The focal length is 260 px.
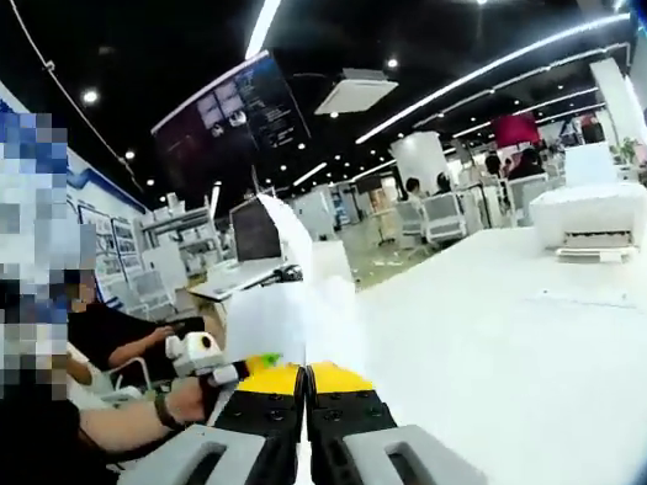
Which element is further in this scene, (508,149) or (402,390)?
(508,149)

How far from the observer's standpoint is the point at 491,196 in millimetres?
3559

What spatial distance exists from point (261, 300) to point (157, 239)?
17.012ft

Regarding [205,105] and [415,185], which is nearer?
[205,105]

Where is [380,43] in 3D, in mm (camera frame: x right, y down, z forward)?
(721, -2350, 2356)

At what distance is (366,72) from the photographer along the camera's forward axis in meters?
2.762

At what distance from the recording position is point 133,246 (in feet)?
10.845

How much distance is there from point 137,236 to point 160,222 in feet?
1.819

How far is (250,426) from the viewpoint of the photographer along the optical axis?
2.33 inches

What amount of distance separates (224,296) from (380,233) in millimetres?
4772

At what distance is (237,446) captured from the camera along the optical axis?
47 millimetres

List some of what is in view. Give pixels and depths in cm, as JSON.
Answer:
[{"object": "paper sheet", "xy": [293, 298], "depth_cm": 37.4}]

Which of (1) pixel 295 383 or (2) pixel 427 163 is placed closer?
(1) pixel 295 383

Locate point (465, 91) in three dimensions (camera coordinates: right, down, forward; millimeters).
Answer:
(2838, -2949, 3909)

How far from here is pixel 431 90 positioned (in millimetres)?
3623

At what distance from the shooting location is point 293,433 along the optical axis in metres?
0.060

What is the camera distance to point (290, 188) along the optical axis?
4.860 metres

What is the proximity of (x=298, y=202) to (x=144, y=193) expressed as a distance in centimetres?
331.9
